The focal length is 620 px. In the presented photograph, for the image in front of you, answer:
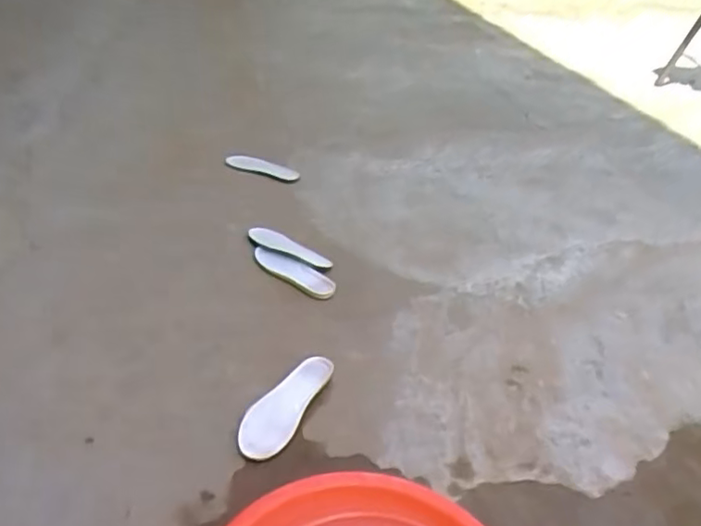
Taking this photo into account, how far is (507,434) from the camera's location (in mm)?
984

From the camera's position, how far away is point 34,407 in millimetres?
981

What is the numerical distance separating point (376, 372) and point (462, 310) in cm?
26.5

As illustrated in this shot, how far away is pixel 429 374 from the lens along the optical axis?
1083 millimetres

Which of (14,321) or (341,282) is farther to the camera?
(341,282)

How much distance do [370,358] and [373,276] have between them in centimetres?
28.1

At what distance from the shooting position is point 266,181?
1765 millimetres

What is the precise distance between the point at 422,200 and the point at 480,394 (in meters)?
0.685

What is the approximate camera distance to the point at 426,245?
144.8cm

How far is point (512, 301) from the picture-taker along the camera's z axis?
1286mm

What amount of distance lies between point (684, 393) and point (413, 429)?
0.509 metres

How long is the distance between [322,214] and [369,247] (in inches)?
7.36

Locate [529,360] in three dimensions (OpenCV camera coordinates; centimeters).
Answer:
(32.8, 18.0, 113.4)

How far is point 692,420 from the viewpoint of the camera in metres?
1.044

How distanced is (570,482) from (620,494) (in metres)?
0.073

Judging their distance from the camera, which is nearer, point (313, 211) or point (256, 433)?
point (256, 433)

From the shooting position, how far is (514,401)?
1.051 m

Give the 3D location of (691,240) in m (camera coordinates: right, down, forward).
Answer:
(0.856, -0.057, 1.550)

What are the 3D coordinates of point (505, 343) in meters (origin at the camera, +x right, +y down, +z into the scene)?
(0.293, 0.152, 1.168)

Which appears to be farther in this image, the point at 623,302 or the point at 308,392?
the point at 623,302

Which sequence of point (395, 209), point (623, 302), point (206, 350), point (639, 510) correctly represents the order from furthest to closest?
1. point (395, 209)
2. point (623, 302)
3. point (206, 350)
4. point (639, 510)

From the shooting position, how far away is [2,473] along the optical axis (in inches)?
34.93

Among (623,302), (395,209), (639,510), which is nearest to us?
(639,510)
